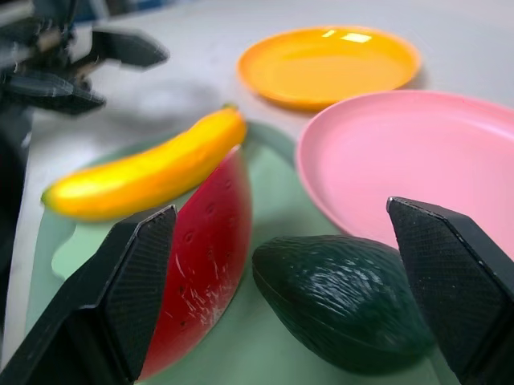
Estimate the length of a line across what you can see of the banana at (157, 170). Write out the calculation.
Actual span ≈ 14.6 cm
Opposite edges: (59, 214), (245, 132)
Span in the image = √((245 - 59)² + (214 - 132)²) = 203 px
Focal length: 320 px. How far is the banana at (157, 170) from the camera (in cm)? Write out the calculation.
Depth = focal length × actual span / span in the image = 320 × 14.6 / 203 = 23.0 cm
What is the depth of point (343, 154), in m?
0.26
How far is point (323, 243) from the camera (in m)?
0.15
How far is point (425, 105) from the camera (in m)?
0.29
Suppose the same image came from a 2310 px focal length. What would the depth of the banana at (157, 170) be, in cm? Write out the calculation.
Depth = focal length × actual span / span in the image = 2310 × 14.6 / 203 = 166.1 cm
